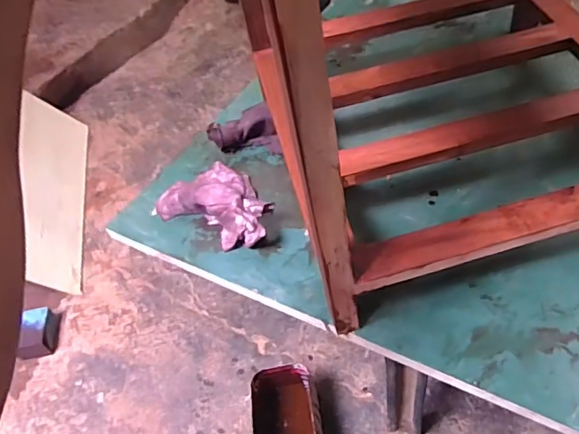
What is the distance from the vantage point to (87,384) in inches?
42.49

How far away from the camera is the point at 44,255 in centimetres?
123.6

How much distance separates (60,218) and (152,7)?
1090 millimetres

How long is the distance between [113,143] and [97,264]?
1.439 feet

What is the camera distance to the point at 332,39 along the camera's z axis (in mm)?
755

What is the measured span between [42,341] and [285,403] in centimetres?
56.7

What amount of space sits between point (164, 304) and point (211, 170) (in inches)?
22.09

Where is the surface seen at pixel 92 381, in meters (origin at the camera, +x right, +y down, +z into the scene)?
(-0.400, 0.341, 1.082)

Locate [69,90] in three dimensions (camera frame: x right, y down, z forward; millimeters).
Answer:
(-723, -415, 1870)

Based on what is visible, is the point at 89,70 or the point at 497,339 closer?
the point at 497,339

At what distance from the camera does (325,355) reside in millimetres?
1024

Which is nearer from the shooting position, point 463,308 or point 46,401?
point 463,308

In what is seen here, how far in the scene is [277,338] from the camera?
3.482 feet

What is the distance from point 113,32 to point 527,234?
1.86 meters

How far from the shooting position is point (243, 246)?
614mm

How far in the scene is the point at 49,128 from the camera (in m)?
1.42

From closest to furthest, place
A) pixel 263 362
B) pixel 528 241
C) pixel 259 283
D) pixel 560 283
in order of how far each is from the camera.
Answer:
pixel 528 241 → pixel 560 283 → pixel 259 283 → pixel 263 362

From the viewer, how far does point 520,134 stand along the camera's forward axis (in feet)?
1.86

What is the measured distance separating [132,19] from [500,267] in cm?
186.3

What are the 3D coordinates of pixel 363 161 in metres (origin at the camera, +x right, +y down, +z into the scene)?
(0.080, -0.059, 0.547)

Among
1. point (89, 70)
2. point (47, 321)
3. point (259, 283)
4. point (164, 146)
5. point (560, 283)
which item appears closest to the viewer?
point (560, 283)

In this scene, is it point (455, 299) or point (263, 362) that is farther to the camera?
point (263, 362)

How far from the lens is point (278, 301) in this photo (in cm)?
55.9
